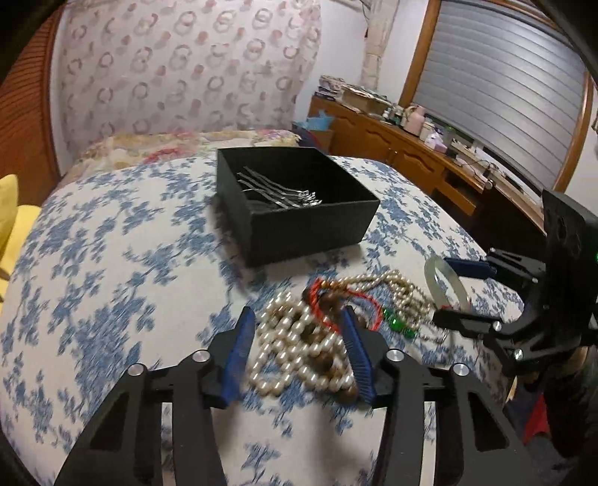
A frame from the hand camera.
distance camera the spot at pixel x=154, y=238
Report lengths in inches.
7.4 inches
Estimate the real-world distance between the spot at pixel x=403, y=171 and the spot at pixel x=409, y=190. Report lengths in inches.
44.4 inches
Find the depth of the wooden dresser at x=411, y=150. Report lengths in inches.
49.2 inches
